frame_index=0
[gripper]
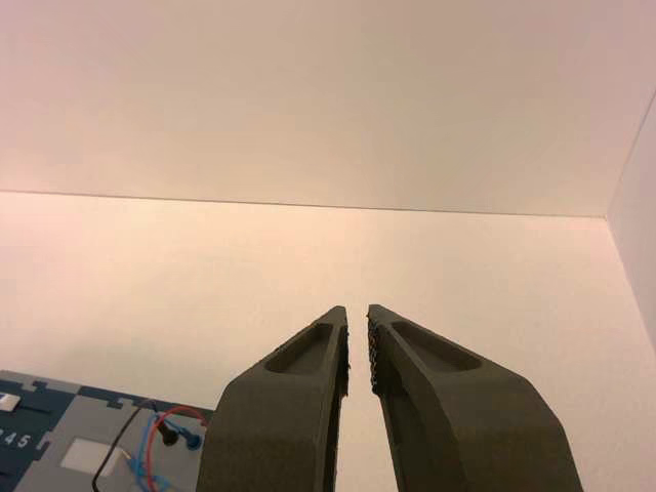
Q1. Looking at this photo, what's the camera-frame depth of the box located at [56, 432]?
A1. 0.396 m

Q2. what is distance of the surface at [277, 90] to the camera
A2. 0.592 m

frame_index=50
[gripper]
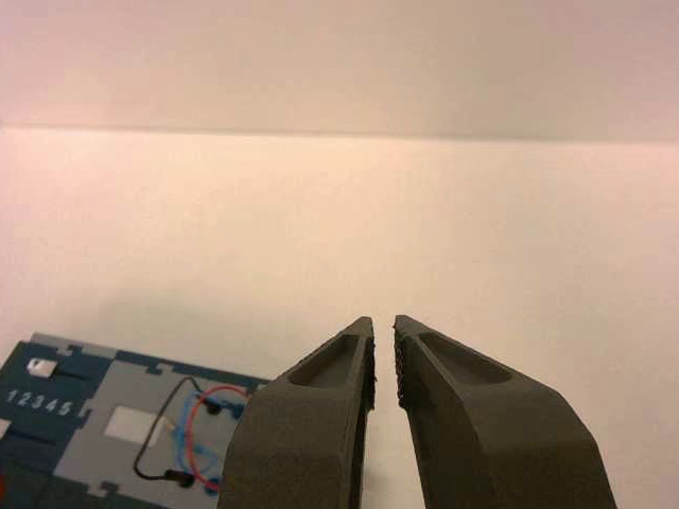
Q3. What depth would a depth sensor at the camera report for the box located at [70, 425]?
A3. 0.388 m

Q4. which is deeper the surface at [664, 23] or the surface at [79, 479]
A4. the surface at [664, 23]

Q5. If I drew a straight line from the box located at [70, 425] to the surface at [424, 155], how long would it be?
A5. 0.501 m

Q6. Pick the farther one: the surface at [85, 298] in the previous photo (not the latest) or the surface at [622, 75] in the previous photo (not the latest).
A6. the surface at [85, 298] in the previous photo (not the latest)

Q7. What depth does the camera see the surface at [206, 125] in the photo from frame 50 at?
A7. 0.705 m

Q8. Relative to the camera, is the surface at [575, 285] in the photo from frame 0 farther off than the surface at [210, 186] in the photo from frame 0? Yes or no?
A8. no

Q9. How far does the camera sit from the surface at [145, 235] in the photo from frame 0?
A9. 0.713 m

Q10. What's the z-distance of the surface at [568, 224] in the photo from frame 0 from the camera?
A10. 0.646 m

